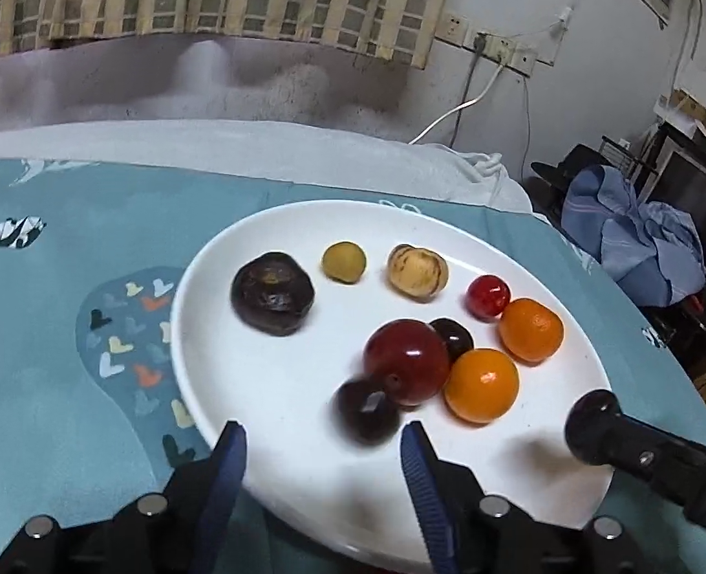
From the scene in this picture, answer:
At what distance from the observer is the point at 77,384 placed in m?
0.147

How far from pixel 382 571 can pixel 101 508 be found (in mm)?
110

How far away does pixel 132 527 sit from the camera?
5.9 cm

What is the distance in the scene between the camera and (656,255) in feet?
2.542

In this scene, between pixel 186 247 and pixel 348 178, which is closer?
pixel 186 247

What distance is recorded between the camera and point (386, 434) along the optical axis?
15.9cm

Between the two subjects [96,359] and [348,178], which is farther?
[348,178]

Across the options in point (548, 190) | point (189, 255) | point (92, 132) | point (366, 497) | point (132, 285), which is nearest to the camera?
point (366, 497)

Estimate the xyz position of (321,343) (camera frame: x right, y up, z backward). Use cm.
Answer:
(-1.7, -3.1, -21.3)

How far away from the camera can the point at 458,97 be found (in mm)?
993

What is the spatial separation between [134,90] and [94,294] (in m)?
0.810

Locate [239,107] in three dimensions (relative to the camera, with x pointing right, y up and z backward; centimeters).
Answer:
(-26.4, 44.2, -86.7)

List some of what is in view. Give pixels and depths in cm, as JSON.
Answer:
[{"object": "white plate", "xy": [284, 435], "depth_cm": 16.1}, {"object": "red plum", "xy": [406, 361], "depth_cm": 17.5}, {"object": "dark plum", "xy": [366, 413], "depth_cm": 15.6}, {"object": "small red cherry", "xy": [487, 296], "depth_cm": 25.5}]

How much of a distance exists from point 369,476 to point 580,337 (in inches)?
7.12

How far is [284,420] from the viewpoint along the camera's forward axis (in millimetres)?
168

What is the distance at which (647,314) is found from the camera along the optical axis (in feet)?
2.468

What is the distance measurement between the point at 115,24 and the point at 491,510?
829 mm

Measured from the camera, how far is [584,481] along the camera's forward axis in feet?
0.518
